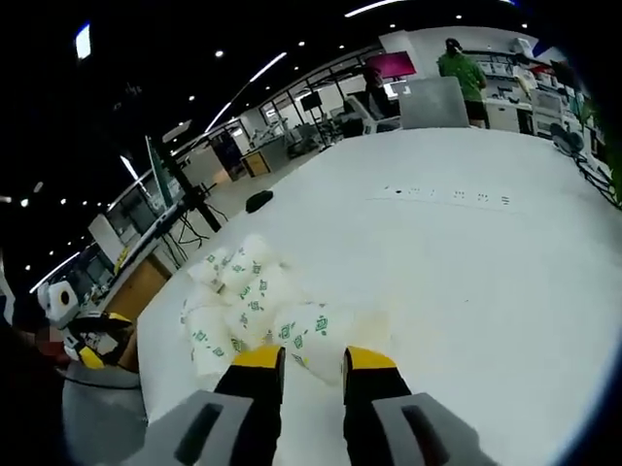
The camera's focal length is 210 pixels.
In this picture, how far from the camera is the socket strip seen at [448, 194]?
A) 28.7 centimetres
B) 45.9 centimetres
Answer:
A)
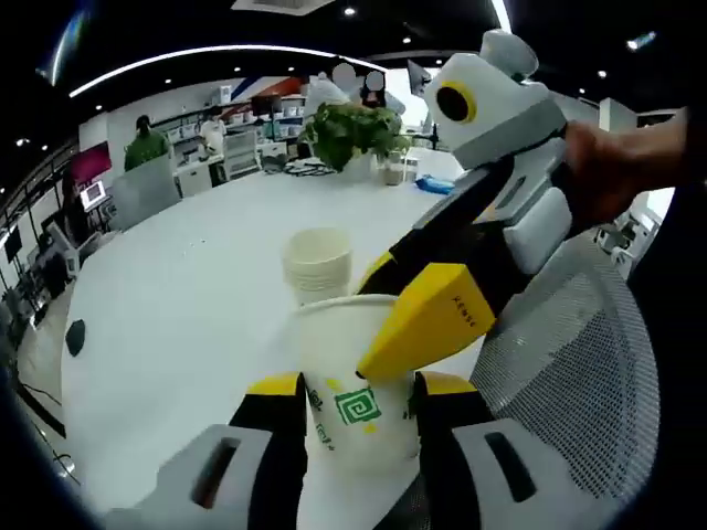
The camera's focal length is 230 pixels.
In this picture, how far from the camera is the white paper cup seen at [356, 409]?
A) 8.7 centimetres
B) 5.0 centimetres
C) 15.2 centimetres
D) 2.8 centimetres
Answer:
A)
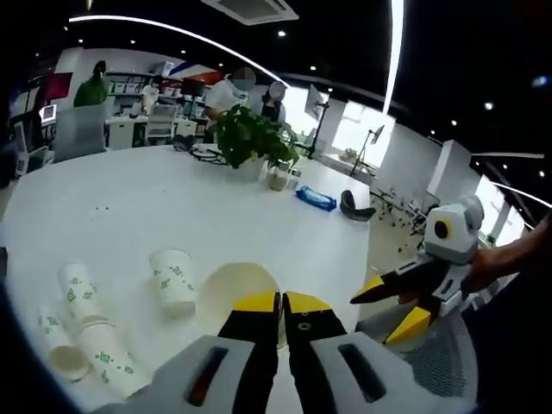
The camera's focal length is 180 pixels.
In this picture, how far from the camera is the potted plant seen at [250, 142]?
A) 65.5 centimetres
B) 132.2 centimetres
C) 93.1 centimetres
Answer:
A)
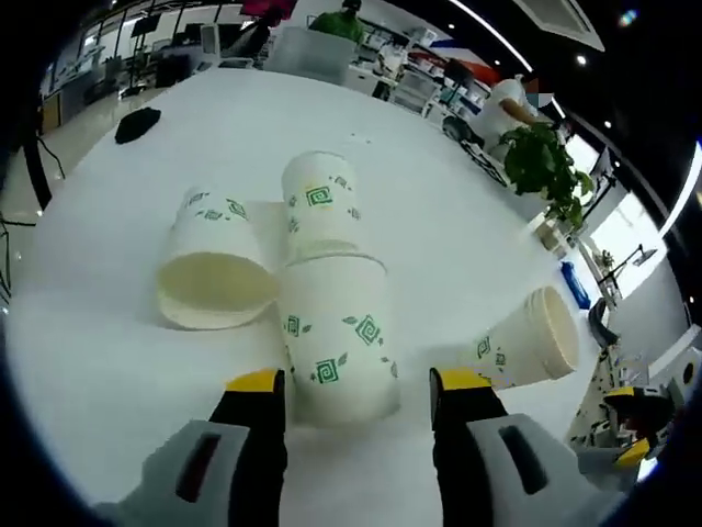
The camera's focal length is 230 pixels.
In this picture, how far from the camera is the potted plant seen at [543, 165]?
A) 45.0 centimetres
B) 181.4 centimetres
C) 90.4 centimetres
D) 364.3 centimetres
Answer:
A)
